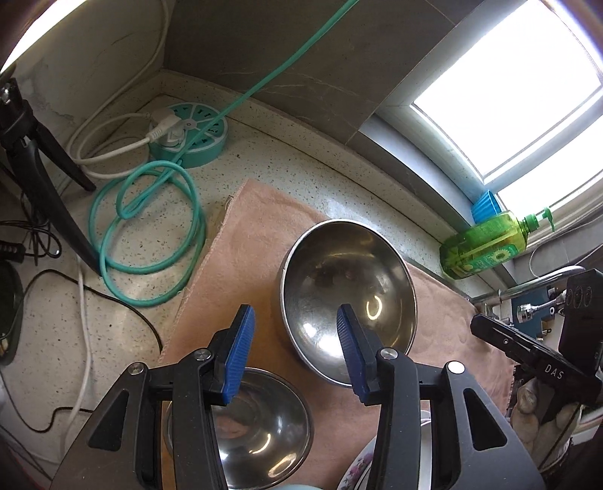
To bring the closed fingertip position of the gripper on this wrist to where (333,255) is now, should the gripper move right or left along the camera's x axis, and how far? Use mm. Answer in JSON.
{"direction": "right", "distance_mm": 33}

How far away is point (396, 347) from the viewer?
0.19 meters

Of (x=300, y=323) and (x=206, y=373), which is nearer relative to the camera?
(x=206, y=373)

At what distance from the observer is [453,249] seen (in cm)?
41.9

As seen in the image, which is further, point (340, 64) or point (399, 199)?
point (399, 199)

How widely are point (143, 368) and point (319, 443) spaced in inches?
8.67

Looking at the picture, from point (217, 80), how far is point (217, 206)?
22.2 centimetres

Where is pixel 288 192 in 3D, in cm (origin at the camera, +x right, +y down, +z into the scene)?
(-1.3, -8.3, 32.7)

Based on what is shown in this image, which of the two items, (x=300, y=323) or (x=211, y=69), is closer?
(x=300, y=323)

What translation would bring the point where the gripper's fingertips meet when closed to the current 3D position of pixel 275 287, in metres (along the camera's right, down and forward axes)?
(-0.016, -0.007, 0.040)

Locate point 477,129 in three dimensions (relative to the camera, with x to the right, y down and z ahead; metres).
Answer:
(0.410, -0.276, 0.352)

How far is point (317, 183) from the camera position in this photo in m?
0.36

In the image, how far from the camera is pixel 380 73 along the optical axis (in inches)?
9.07

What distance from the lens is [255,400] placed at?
0.16m

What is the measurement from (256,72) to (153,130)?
0.18 m

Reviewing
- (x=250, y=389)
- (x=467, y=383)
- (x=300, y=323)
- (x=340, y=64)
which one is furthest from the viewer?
(x=340, y=64)

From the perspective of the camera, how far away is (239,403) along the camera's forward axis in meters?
0.16

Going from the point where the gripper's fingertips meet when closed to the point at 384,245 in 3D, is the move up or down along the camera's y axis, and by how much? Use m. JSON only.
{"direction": "up", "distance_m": 0.039}

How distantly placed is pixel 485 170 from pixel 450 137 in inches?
5.79

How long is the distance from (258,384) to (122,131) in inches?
14.69

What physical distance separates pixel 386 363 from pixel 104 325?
25.0cm

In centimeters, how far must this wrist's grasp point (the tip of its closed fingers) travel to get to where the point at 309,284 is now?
6.7

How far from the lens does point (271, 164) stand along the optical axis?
1.094ft

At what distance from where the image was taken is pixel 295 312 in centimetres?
18.1

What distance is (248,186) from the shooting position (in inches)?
9.91

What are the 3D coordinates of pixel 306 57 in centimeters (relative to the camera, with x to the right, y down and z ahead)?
(1.3, -26.3, 23.6)

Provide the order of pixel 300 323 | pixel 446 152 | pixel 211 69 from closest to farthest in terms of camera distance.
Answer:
pixel 300 323 → pixel 211 69 → pixel 446 152
